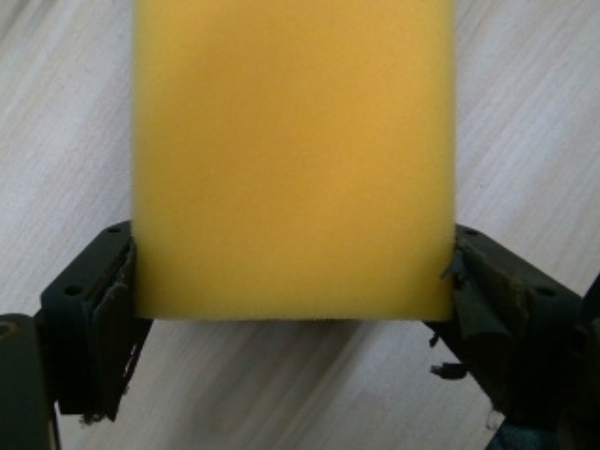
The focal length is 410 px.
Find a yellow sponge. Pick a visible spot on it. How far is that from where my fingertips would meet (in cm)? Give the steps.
Where the fingertips would meet: at (288, 252), depth ≈ 11.4 cm
Yellow sponge: at (293, 111), depth ≈ 7.7 cm
Forward = object depth − fingertip depth = 7.7 − 11.4 = -3.7 cm
Right of the fingertips ≈ -0.2 cm
Down from the fingertips ≈ -2.9 cm
Distance = √(forward² + right² + down²) = √((-3.7)² + (-0.2)² + (-2.9)²) = 4.7 cm
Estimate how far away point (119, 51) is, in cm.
13.4
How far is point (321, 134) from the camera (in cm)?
7.7
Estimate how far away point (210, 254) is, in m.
0.078
